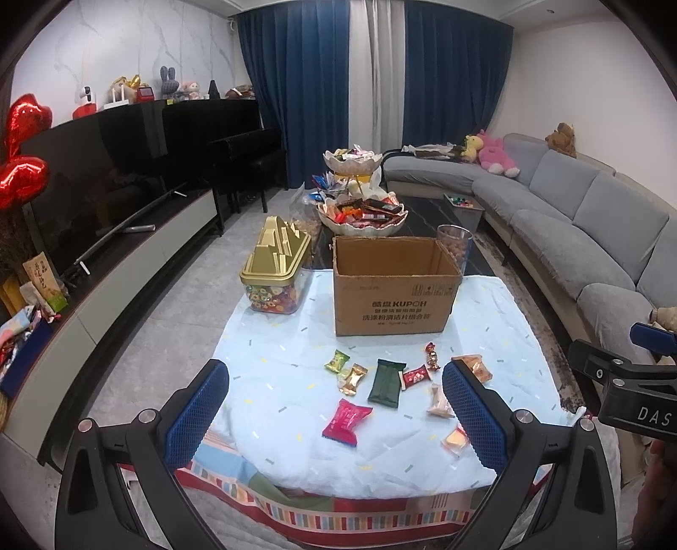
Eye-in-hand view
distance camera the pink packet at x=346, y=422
35 centimeters
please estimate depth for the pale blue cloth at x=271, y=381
44 centimeters
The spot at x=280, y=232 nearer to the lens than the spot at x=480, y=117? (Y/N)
Y
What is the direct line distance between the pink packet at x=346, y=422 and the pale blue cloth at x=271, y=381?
16 centimeters
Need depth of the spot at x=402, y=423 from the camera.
37 centimeters
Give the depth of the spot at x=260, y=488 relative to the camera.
30 centimeters
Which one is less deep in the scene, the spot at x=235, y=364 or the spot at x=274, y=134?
The spot at x=235, y=364
